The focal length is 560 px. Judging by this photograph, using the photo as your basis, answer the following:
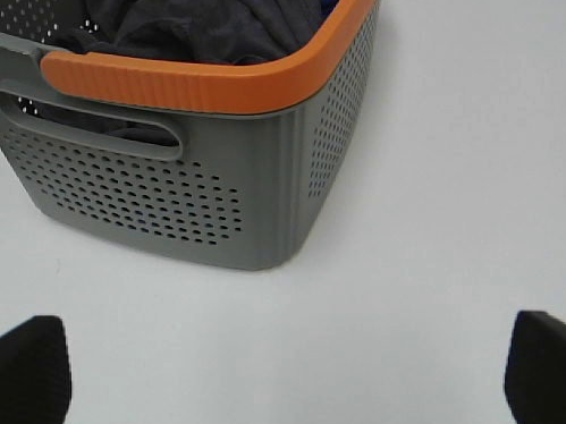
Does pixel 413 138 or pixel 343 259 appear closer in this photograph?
pixel 343 259

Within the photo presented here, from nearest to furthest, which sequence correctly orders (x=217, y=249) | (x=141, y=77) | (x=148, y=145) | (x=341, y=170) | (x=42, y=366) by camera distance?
1. (x=42, y=366)
2. (x=141, y=77)
3. (x=148, y=145)
4. (x=217, y=249)
5. (x=341, y=170)

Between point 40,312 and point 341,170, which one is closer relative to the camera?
point 40,312

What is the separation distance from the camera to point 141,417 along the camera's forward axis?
0.360m

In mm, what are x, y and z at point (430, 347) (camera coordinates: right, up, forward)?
(101, -93, 386)

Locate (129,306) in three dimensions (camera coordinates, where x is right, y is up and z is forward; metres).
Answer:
(-0.112, -0.069, 0.412)

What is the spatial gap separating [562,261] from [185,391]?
295 millimetres

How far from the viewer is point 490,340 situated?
388 millimetres

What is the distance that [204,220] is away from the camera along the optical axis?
378 millimetres

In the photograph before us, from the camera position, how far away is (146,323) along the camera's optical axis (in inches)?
15.87

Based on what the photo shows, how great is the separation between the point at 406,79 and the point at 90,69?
0.380 metres

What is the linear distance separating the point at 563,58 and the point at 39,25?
20.27 inches

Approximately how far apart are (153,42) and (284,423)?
0.326 m

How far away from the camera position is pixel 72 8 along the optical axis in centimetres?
48.1

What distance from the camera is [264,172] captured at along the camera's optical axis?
33.2 centimetres

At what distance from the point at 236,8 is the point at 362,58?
16.6cm

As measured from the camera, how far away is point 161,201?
0.372 m

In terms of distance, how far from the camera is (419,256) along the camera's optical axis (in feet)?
1.430

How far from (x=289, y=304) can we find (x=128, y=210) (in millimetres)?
134

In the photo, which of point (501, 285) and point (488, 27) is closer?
point (501, 285)

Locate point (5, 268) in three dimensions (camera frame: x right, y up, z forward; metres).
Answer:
(-0.214, -0.043, 0.437)

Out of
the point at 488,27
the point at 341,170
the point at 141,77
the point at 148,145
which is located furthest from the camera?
the point at 488,27

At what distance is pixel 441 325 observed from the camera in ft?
1.301
